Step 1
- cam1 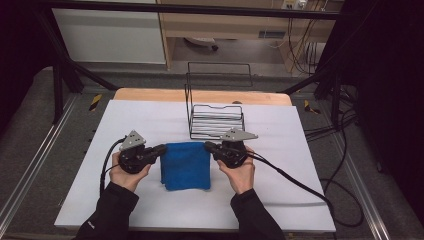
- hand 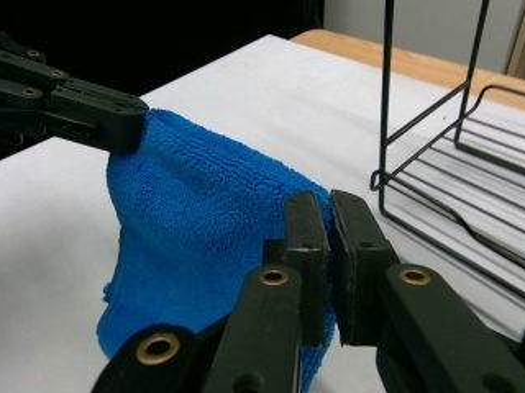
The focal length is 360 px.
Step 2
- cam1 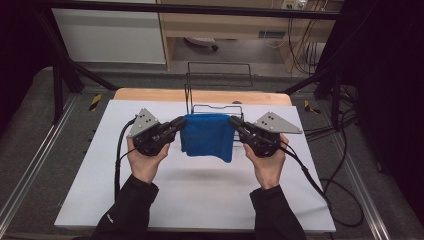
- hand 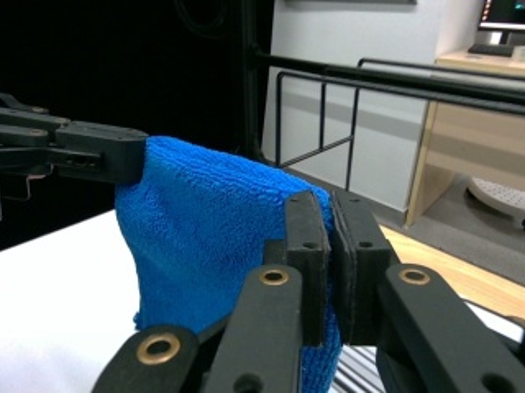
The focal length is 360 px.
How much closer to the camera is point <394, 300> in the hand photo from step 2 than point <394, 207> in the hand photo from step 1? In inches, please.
8.1
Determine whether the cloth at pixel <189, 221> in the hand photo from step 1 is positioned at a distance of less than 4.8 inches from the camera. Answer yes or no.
No.
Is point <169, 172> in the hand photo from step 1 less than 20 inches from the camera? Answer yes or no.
Yes.
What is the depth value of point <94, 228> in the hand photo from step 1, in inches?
12.6
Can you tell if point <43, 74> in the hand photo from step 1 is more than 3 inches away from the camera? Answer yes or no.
Yes.
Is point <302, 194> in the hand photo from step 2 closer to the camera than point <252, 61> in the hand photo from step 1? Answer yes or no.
Yes.
